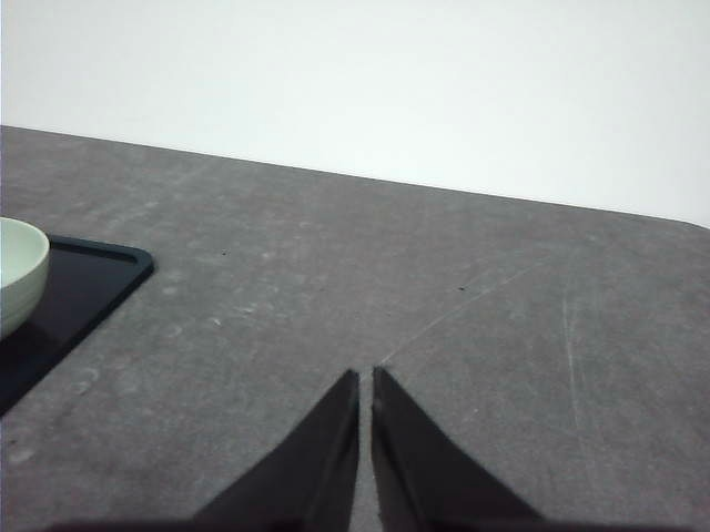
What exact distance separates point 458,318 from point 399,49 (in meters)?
0.399

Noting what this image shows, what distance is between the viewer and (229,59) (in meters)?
0.678

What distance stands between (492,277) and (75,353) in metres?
0.358

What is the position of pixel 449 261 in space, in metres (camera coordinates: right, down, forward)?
(0.088, -0.004, 0.518)

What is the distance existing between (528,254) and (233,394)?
0.370m

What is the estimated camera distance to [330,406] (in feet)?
0.335

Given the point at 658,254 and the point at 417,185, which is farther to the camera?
the point at 417,185

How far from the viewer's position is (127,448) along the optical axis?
0.882ft

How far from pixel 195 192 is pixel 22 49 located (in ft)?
1.182

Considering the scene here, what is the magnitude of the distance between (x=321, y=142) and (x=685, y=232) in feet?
1.691

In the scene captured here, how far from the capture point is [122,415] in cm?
28.9

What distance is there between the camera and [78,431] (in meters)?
0.275

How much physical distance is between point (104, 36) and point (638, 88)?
0.706 meters

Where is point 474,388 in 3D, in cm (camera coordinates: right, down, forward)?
(7.5, 8.5, 34.6)

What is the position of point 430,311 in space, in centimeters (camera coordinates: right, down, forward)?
(5.7, 4.1, 42.7)

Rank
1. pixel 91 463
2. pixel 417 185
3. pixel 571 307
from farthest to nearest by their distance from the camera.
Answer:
pixel 417 185, pixel 571 307, pixel 91 463

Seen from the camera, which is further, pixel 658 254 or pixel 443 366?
pixel 658 254

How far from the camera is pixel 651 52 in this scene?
625mm

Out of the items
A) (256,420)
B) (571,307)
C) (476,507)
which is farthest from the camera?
(571,307)

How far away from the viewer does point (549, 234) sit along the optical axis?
2.036 feet

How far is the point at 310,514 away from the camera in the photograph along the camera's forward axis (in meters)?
0.067

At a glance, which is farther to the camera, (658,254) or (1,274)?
(658,254)

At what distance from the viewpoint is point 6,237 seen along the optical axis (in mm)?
348
